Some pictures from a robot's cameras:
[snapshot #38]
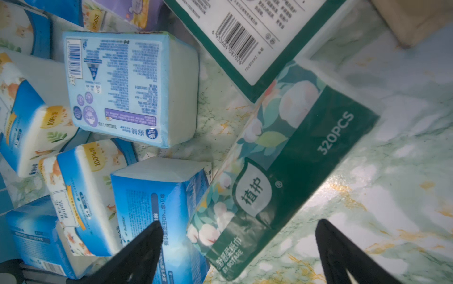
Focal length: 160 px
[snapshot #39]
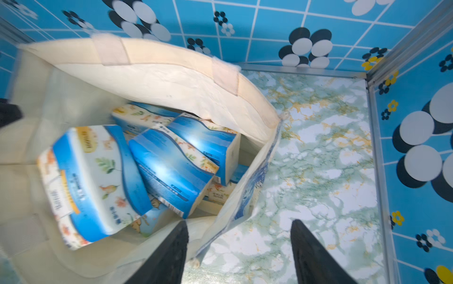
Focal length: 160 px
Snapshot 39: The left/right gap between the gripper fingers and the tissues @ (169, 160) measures 10 centimetres left.
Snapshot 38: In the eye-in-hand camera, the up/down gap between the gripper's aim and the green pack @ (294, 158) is 4 centimetres up.
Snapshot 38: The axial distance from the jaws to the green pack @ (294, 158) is 1 centimetre.
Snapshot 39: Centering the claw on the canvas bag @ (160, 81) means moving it 11 centimetres left and 6 centimetres up.
